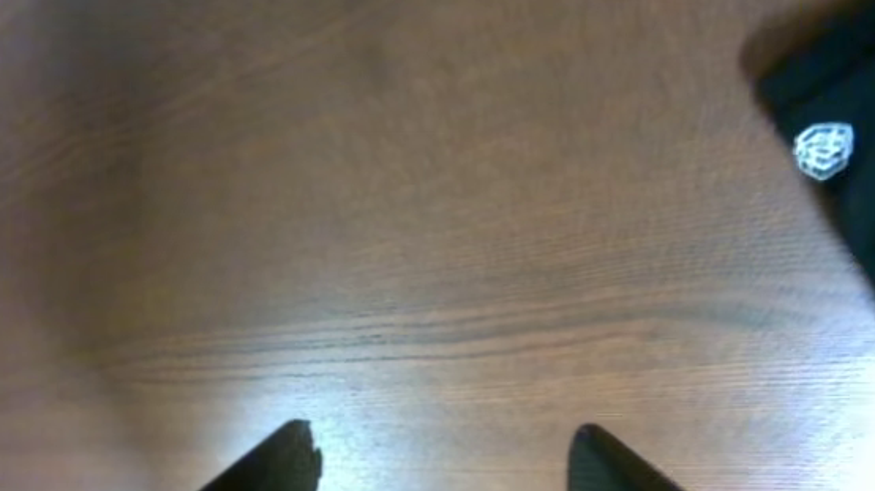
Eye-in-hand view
Question for the scene: gripper goes 5cm ahead in its facing direction — is the small white logo still beyond it?
(a) Yes
(b) No
Answer:
a
L/R offset to the small white logo from the tips?
(a) 13.5cm right
(b) 13.5cm left
Answer:
a
